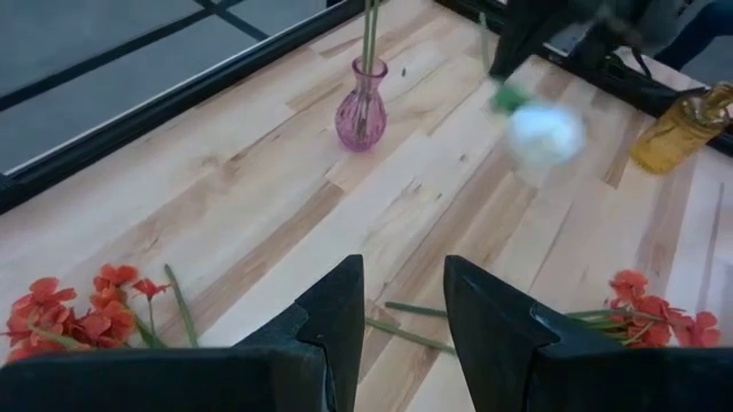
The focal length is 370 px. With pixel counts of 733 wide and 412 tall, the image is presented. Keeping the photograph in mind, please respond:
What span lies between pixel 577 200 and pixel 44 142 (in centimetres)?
177.8

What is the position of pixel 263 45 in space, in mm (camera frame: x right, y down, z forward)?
(-152, -235, 528)

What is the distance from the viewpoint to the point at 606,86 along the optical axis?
0.623 m

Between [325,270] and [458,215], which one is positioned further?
[458,215]

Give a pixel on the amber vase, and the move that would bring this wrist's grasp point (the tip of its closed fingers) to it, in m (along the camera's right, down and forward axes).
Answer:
(682, 126), offset (0.399, -0.128, 0.372)

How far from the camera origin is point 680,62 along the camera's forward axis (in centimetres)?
178.5

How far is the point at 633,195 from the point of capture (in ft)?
1.637

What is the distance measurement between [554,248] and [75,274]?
49.1 centimetres

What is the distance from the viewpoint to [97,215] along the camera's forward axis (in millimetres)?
364

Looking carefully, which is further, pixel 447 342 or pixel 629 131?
pixel 629 131

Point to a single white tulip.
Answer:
[548, 132]

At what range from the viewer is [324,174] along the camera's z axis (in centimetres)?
43.7

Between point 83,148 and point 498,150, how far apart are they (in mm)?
493

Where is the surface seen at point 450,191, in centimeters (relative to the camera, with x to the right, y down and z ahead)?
(9.8, -2.2, 45.3)

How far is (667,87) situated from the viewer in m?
0.613

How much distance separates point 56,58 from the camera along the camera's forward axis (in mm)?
1636

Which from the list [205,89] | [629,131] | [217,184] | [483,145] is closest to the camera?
[217,184]

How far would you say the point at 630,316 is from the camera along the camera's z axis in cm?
35.4

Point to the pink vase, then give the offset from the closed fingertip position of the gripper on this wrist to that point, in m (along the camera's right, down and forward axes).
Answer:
(360, 109), offset (-0.021, -0.131, 0.303)

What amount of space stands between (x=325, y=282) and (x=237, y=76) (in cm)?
48.3
